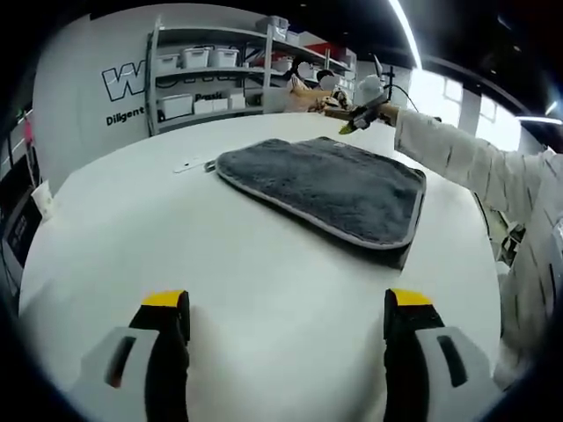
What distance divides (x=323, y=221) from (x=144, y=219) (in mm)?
225

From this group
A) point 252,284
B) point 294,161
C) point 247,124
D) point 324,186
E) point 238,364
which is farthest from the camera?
point 247,124

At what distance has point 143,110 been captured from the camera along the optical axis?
155.9cm

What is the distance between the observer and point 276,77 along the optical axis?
8.916 feet

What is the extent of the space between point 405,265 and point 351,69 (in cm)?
523.5

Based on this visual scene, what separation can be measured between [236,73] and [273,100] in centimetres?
128.8

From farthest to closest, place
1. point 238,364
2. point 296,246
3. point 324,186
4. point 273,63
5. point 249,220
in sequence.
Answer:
point 273,63 > point 324,186 > point 249,220 > point 296,246 > point 238,364

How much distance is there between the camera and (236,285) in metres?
0.138

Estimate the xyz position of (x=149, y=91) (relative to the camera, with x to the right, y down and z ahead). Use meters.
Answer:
(-1.670, -1.475, 1.474)

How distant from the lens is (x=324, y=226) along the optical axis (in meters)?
0.187

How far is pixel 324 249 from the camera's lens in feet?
0.579

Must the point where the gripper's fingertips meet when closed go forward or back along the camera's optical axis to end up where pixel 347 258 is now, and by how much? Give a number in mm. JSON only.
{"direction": "forward", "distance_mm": 43}

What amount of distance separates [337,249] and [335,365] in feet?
0.366

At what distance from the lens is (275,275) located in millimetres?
149

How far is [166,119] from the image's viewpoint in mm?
1615

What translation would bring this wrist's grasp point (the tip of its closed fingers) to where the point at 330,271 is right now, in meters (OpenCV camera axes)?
(0.042, 0.003, 0.030)

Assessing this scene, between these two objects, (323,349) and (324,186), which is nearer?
(323,349)

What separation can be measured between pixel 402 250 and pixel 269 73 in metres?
2.672

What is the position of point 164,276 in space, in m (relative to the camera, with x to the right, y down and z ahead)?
(-0.108, 0.059, 0.134)

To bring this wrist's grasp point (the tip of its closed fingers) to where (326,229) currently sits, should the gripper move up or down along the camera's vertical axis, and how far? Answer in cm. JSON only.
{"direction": "up", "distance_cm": 3.1}

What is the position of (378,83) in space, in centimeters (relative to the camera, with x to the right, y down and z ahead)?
(21.8, -29.8, 31.5)

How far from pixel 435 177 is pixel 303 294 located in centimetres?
53.5

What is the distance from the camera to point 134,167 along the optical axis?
348 mm

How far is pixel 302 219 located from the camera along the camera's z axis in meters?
0.215

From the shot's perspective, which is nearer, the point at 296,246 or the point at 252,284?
the point at 252,284

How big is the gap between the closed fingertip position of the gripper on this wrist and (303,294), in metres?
0.025

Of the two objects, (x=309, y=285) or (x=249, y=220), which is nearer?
(x=309, y=285)
